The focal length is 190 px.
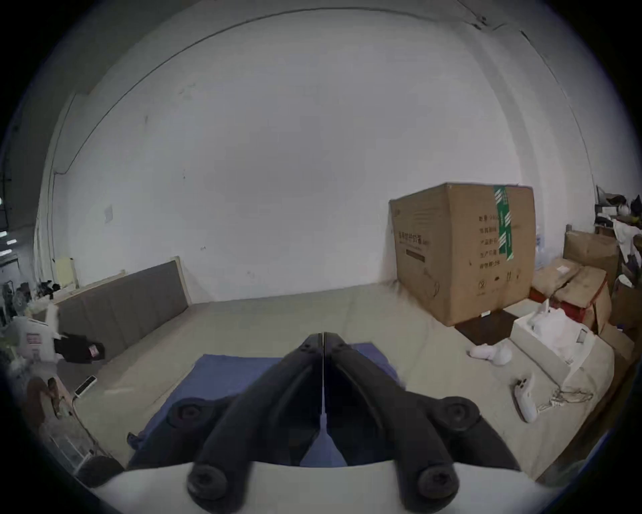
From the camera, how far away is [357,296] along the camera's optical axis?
981 mm

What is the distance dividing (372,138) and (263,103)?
756mm

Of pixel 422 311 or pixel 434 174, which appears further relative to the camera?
pixel 434 174

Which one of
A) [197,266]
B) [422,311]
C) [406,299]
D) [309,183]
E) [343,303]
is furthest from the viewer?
[197,266]

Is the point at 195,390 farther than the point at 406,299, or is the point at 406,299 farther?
the point at 406,299

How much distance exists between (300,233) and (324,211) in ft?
0.640

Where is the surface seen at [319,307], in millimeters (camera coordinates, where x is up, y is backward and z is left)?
(-250, -920, 7)

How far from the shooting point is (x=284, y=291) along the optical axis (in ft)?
3.893

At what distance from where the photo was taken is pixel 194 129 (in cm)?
100.1

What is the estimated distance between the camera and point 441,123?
0.911m

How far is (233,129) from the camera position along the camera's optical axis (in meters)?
1.003

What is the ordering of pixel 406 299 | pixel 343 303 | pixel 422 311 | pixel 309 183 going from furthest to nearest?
1. pixel 309 183
2. pixel 343 303
3. pixel 406 299
4. pixel 422 311

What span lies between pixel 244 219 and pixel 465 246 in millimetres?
1148

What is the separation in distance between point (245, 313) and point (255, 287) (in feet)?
0.819

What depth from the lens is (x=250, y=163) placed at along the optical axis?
104.9 centimetres

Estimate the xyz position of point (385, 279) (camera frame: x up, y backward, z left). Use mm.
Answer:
(-141, -1148, -409)

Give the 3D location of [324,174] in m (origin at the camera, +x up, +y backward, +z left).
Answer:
(0.484, -1.050, -0.022)

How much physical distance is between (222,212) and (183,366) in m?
0.936

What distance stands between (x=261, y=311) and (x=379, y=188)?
96.9cm

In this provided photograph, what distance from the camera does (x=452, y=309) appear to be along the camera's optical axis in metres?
0.541

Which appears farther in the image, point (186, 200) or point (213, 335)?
point (186, 200)

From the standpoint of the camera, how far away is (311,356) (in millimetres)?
87

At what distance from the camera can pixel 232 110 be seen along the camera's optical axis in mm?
972
